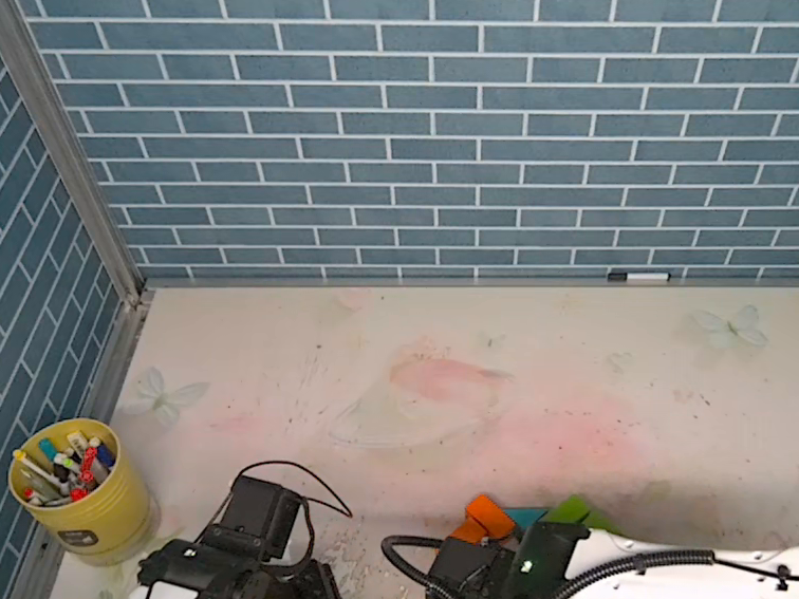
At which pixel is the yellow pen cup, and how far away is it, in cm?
(75, 479), 90.0 cm
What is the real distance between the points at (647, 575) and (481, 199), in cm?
72.6
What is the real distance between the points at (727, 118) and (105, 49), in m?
0.807
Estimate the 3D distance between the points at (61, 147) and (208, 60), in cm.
25.3
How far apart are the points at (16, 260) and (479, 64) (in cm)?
63.0
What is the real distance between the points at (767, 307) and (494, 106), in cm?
54.3
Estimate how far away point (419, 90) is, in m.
1.012
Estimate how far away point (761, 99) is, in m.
1.024
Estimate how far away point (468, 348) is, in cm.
115.4
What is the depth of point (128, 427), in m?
1.062
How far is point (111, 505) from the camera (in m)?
0.849
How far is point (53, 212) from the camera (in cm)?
106.6
